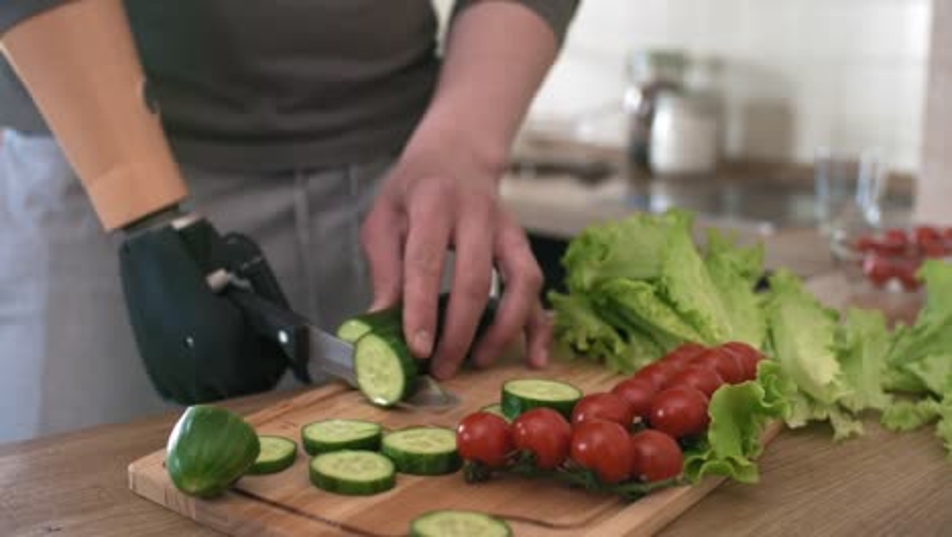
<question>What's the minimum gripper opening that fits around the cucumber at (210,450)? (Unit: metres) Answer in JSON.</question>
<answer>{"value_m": 0.047}</answer>
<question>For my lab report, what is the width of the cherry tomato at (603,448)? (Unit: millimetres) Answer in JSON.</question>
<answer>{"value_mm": 28}</answer>
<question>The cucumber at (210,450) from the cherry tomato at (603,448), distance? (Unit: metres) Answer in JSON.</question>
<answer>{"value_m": 0.194}</answer>
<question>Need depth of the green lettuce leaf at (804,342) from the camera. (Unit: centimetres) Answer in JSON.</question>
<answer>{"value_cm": 116.9}</answer>
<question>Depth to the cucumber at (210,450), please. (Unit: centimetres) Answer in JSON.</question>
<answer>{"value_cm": 96.6}</answer>
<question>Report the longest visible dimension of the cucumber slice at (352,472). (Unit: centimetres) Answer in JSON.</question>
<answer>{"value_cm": 4.3}</answer>
